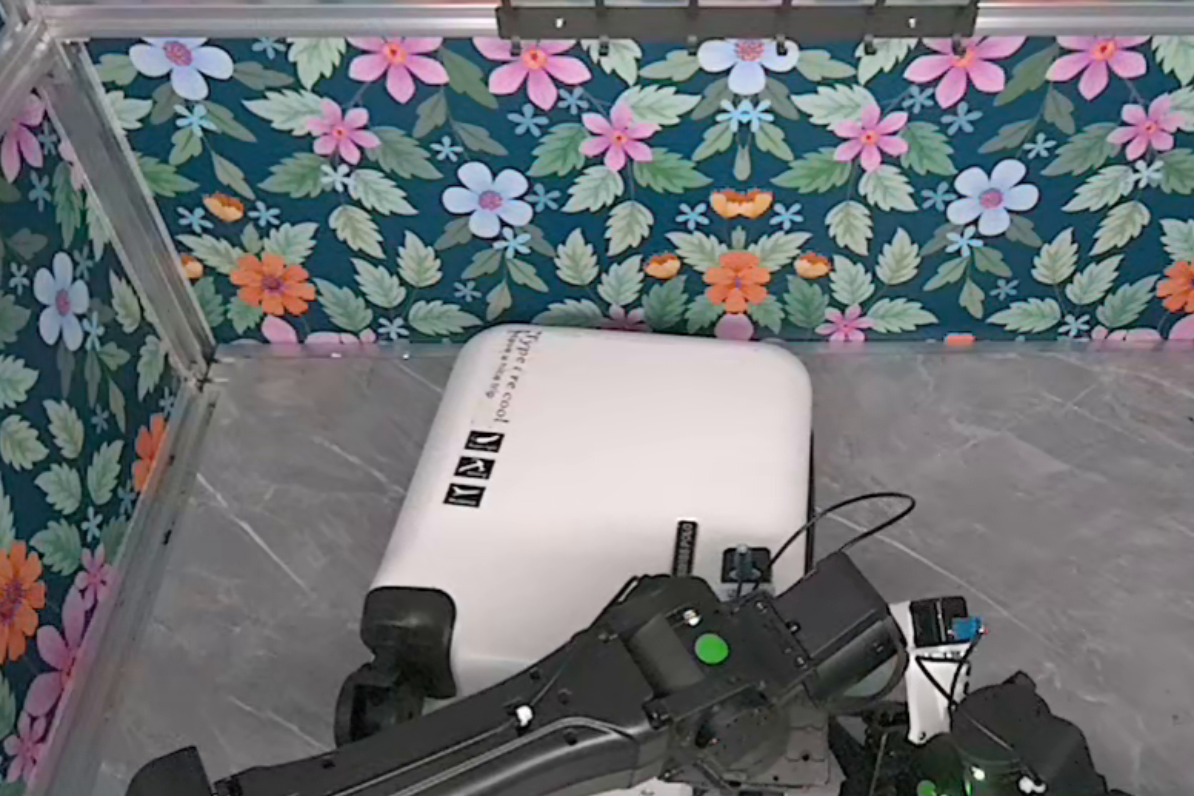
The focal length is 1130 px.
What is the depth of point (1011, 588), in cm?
104.0
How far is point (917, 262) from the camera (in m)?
1.18
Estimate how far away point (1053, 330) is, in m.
1.24
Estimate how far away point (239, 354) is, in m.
1.25
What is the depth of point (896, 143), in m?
1.07
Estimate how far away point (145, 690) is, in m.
0.97
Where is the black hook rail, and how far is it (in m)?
(600, 25), 0.935 m
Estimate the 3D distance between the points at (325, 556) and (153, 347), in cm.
34.2
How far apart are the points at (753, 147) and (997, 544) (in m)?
0.44
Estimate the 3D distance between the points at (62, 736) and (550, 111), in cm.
71.0
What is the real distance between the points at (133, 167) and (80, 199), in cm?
5.7
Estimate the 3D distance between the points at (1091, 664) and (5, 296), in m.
0.98
